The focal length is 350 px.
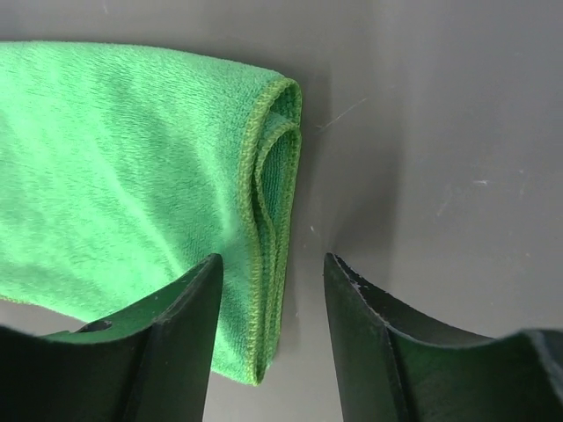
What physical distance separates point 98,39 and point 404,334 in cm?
17.7

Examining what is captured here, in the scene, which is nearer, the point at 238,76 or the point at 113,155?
the point at 238,76

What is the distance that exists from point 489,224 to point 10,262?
0.782ft

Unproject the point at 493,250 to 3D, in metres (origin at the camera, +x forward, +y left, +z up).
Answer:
(0.132, -0.082, -0.014)

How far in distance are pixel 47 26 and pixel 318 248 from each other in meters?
0.17

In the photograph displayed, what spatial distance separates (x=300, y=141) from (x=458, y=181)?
0.205 ft

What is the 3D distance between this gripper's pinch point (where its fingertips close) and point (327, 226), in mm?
28

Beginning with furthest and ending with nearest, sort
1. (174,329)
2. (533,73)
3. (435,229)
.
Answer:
(435,229) > (533,73) > (174,329)

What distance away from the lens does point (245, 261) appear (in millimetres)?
142

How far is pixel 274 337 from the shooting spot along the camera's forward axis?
167 mm

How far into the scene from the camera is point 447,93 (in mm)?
123

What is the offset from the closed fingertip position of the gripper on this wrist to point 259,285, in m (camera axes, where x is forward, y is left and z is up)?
(-0.003, 0.006, -0.010)

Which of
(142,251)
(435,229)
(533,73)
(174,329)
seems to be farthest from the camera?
(142,251)

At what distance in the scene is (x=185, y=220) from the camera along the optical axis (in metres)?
0.15

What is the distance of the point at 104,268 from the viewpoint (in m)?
0.18

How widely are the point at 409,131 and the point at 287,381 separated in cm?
13.8

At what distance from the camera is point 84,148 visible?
0.513 ft

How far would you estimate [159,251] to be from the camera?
0.537 feet

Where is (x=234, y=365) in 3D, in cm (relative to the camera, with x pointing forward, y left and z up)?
(15.6, 2.1, -6.9)

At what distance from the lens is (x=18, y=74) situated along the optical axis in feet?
0.51

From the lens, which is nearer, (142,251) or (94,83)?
(94,83)

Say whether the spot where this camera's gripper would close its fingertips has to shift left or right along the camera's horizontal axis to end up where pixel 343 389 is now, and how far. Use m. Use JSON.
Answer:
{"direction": "right", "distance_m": 0.023}

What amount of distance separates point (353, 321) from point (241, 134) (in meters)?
0.07

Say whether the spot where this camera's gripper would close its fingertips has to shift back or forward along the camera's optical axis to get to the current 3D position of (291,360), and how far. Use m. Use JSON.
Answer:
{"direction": "forward", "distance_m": 0.027}

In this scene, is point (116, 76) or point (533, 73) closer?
point (533, 73)

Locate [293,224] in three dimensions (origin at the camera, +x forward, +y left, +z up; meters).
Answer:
(0.155, -0.005, -0.005)

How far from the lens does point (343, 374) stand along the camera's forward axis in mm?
109
